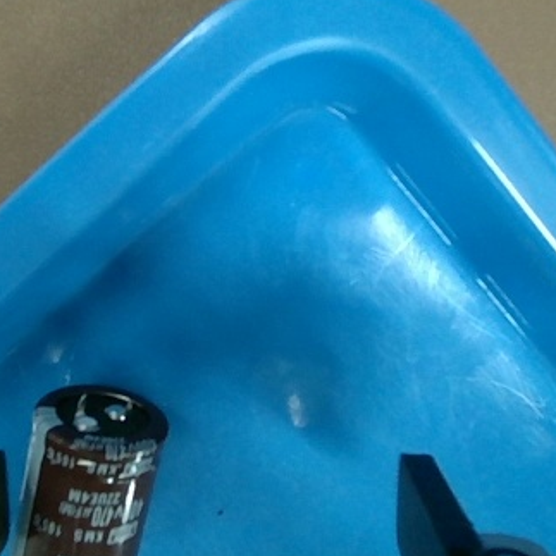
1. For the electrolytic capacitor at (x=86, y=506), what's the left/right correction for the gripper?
Left: 0.9 inches
